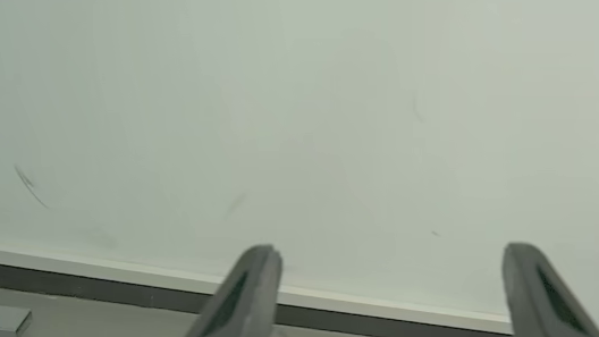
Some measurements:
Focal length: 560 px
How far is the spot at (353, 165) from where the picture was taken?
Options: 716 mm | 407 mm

716 mm

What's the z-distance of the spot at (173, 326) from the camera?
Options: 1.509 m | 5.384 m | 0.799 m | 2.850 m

0.799 m

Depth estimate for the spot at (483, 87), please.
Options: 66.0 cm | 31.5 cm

66.0 cm

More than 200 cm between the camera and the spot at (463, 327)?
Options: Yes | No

No

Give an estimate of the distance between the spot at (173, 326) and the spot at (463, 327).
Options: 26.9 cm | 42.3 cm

42.3 cm

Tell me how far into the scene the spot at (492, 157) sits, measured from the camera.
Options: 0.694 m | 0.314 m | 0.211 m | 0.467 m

0.694 m

